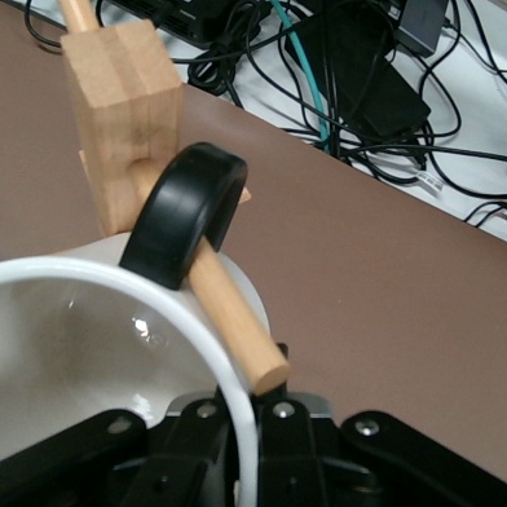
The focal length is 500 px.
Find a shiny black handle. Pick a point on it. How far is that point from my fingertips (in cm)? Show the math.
Where the fingertips would meet: pixel (257, 391), depth ≈ 16.4 cm
Shiny black handle: pixel (181, 211), depth ≈ 12.1 cm
Ahead = object depth - fingertip depth = 12.1 - 16.4 = -4.3 cm
Right of the fingertips ≈ -1.6 cm
Down from the fingertips ≈ -6.0 cm
Straight-line distance = √(ahead² + right² + down²) = √((-4.3)² + (-1.6)² + (-6.0)²) = 7.6 cm
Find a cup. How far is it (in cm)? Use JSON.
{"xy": [26, 313], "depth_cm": 15.8}
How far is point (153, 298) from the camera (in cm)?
11.7
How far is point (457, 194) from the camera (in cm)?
57.7
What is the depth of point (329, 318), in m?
0.469
